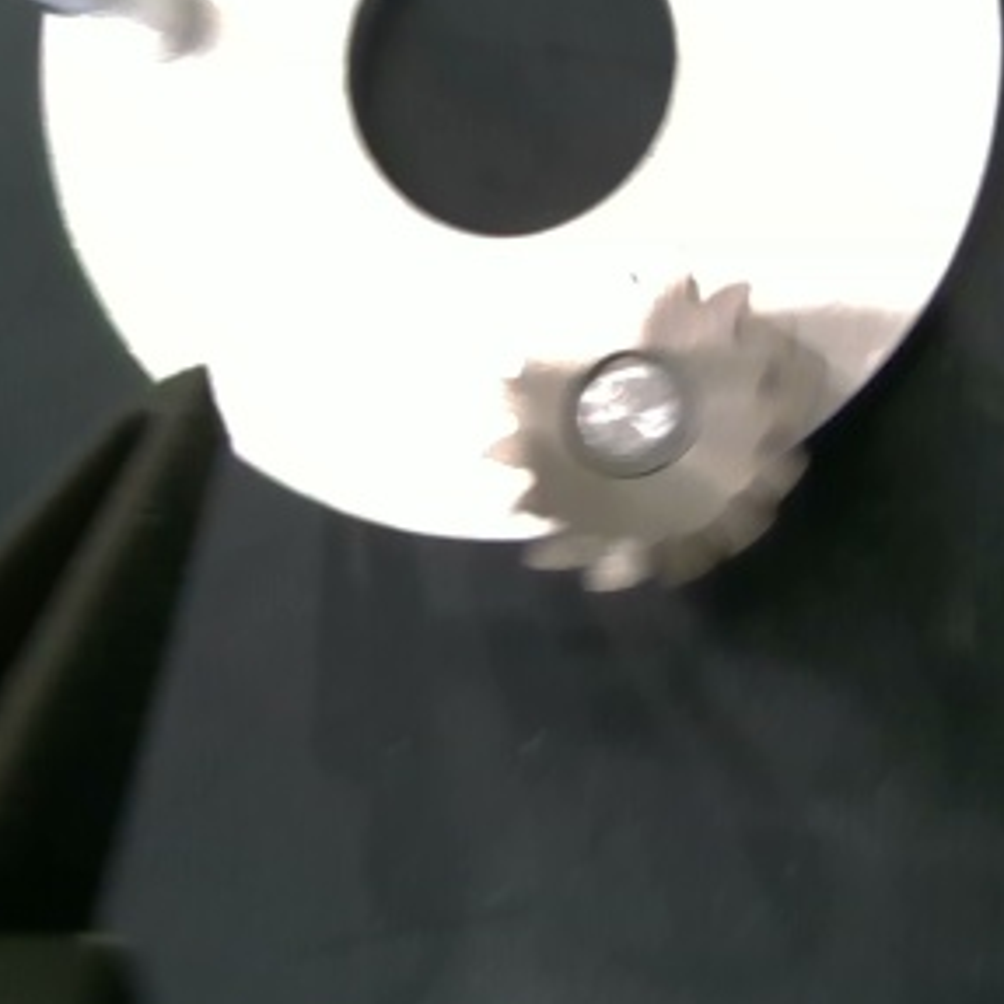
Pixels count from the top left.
Input: Quick one: the white disc or the pin, which is farther out from the camera?
Output: The white disc.
Input: the pin broader than 3 cm
Write 1 for yes and 0 for no.
Output: 0
